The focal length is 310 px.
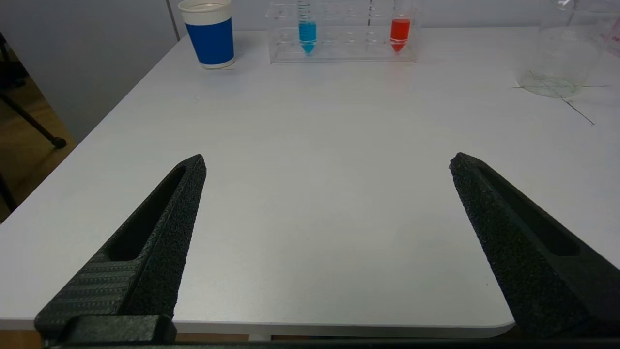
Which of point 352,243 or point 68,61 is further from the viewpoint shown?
point 68,61

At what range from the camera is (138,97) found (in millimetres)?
451

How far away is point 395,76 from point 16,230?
48.1 cm

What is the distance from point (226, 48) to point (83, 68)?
0.530m

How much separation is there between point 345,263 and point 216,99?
307 millimetres

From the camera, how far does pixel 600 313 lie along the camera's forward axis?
0.199ft

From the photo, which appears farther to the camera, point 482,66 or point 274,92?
point 482,66

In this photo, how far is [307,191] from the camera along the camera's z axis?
0.298 meters

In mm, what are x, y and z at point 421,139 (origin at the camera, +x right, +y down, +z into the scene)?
(130, -37, 353)

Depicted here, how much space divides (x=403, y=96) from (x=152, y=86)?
0.374 meters

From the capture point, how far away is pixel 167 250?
3.31 inches

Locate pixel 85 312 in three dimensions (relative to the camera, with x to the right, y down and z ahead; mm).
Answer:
(-44, 28, 61)

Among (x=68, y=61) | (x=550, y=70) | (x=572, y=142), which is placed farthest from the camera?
(x=68, y=61)

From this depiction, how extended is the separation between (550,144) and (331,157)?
0.796 ft

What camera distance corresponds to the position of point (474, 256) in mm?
240

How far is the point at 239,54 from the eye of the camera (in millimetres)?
563

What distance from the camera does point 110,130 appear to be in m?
0.390

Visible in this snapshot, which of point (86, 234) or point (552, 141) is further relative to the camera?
point (552, 141)

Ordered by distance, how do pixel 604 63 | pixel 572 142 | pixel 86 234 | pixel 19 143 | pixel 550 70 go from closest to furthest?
pixel 86 234
pixel 572 142
pixel 550 70
pixel 604 63
pixel 19 143

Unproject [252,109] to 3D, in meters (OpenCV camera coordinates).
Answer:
(-0.073, -0.084, 0.415)

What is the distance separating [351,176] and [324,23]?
0.456m

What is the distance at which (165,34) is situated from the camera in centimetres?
70.0

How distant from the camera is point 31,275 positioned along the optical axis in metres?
0.241
